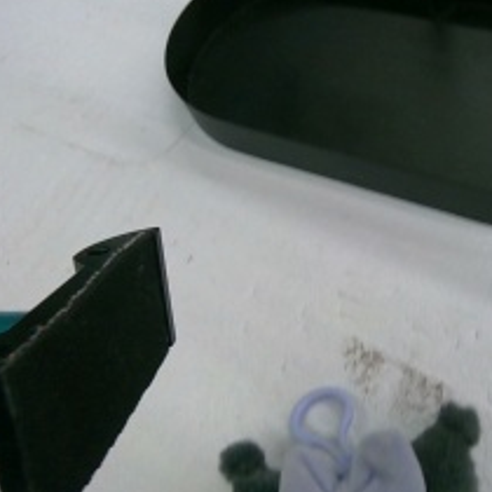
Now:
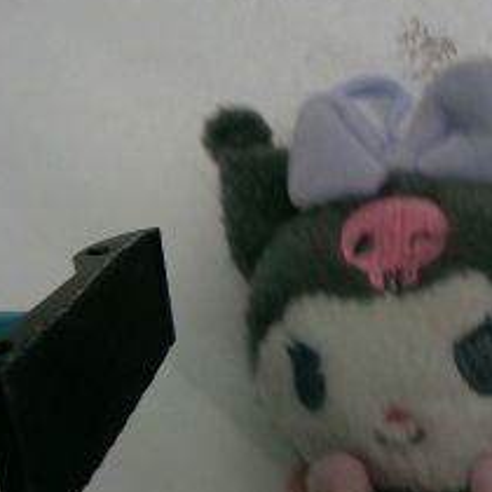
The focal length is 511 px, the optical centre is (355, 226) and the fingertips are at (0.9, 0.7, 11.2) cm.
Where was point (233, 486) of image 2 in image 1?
out of view
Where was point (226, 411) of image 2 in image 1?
out of view
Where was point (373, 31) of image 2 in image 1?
[326, 348]
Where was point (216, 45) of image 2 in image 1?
[218, 362]
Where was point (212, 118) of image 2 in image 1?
[225, 451]
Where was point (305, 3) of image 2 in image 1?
[278, 326]
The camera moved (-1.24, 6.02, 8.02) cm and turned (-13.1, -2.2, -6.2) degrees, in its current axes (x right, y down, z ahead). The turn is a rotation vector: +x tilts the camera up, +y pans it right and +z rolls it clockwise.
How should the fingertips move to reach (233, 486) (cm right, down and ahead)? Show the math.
Match in image 1: out of view, so can't triangulate
Estimated depth ≈ 12.5 cm
Right of the camera = (x − centre x) × depth / focal length = (233 − 355) × 12.5 / 511 = -3.0 cm
Down from the camera = (y − centre y) × depth / focal length = (486 − 226) × 12.5 / 511 = 6.4 cm
From the fingertips = (right, down, depth) − fingertips = (-3.0, 6.4, 12.5) − (0.9, 0.7, 11.2) = (-3.9, 5.7, 1.3) cm
Would closing now pinch that exact spot? no
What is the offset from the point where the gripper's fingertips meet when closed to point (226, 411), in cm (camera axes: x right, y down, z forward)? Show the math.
Match in image 1: out of view, so can't triangulate
Estimated depth ≈ 13.1 cm
Right of the camera = (x − centre x) × depth / focal length = (226 − 355) × 13.1 / 511 = -3.3 cm
Down from the camera = (y − centre y) × depth / focal length = (411 − 226) × 13.1 / 511 = 4.7 cm
From the fingertips = (right, down, depth) − fingertips = (-3.3, 4.7, 13.1) − (0.9, 0.7, 11.2) = (-4.2, 4.0, 1.9) cm
Would closing now pinch that exact spot? no
